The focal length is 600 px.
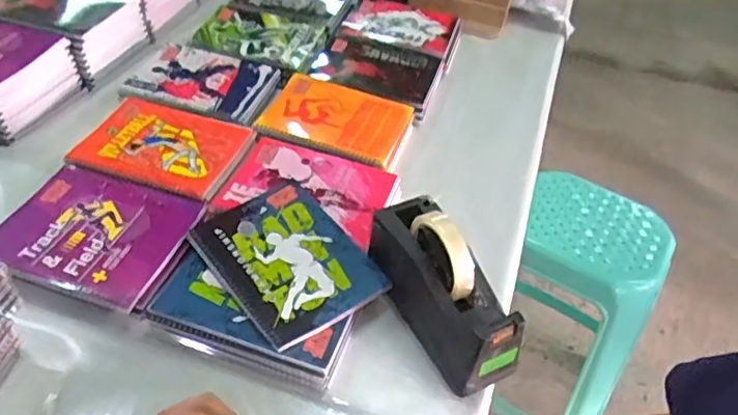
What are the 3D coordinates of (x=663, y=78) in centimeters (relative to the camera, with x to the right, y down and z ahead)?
(118.7, -51.9, 242.4)

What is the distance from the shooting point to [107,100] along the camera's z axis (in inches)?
33.69

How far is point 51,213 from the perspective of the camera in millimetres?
668

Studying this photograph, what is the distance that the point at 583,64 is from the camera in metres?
2.315

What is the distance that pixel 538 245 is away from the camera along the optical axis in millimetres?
1048

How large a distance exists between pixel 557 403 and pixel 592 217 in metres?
0.503

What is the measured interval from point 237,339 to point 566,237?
2.226 ft

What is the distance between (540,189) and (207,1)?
69.2 centimetres

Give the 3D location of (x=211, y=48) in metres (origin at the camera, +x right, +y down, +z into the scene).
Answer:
(-0.240, -0.243, 0.920)

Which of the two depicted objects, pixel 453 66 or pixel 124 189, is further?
pixel 453 66

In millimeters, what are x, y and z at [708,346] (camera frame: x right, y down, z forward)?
(903, 368, 1601)

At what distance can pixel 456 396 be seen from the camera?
1.898 ft

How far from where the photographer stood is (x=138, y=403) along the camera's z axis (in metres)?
0.558

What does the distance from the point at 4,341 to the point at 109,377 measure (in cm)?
9.6

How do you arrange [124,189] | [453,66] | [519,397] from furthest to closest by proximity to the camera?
[519,397] > [453,66] > [124,189]

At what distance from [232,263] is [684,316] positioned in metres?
1.397

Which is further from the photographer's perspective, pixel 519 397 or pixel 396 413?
pixel 519 397

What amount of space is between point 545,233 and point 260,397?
0.664 metres

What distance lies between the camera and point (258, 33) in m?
0.963

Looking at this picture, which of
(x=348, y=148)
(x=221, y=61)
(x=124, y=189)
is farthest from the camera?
(x=221, y=61)

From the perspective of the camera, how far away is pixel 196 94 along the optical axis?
2.740 feet

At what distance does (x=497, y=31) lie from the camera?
1.062m
